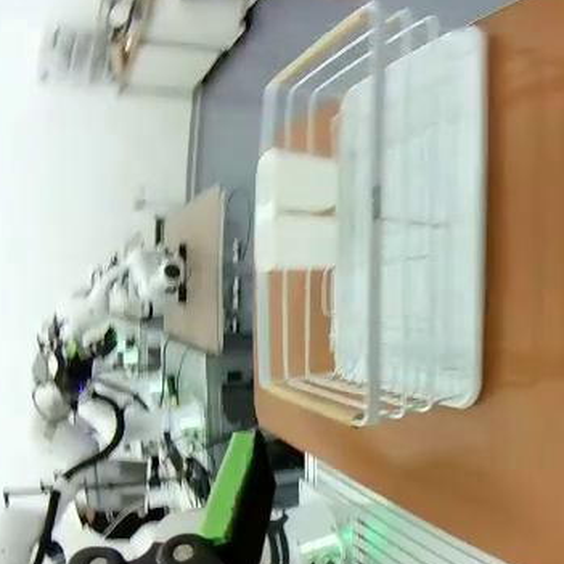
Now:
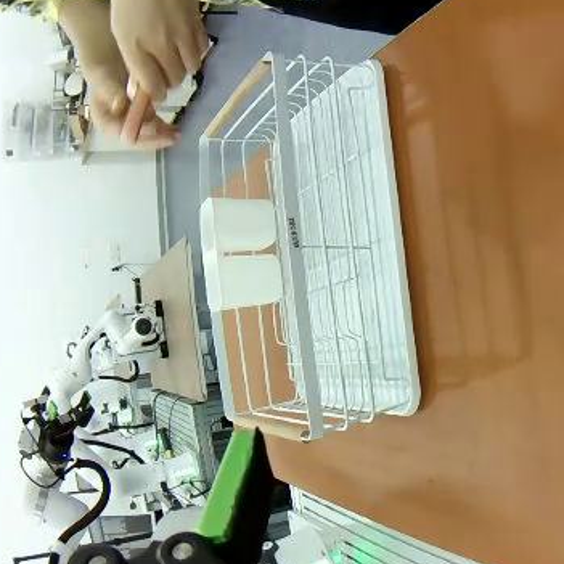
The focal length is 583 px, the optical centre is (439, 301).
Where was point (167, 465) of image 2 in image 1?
[173, 414]
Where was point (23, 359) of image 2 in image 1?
[34, 284]
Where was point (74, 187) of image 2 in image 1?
[107, 118]
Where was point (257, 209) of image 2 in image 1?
[321, 168]
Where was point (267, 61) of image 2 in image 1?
[366, 12]
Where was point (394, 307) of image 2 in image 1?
[464, 292]
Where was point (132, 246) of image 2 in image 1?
[157, 184]
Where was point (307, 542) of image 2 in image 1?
[318, 516]
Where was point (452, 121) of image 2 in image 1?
[558, 107]
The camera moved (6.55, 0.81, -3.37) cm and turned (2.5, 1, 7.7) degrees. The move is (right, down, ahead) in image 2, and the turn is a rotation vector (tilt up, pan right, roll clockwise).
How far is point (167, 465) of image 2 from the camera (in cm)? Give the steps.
Match in image 1: (173, 414)
Lens distortion: too large to triangulate
Estimated depth: about 192.1 cm
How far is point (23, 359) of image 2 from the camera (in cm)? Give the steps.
Match in image 1: (34, 284)
Lens distortion: too large to triangulate
Estimated depth: about 371.5 cm
